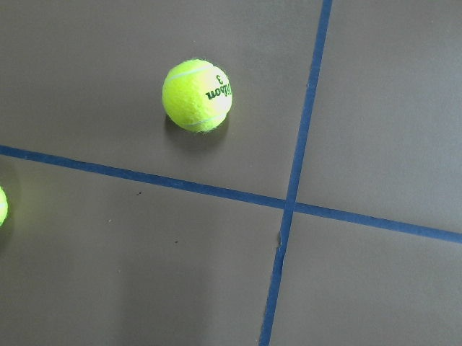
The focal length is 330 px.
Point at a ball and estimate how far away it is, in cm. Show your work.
Pixel: (196, 89)
Edge pixels: (197, 59), (197, 131)
Apparent span = 131 − 59 = 72 px
Physical span ≈ 6.7 cm
Distance from the camera = focal length × physical span / apparent span = 330 × 6.7 / 72 = 30.7 cm
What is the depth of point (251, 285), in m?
0.349
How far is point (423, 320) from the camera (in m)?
0.344
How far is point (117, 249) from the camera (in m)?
0.354
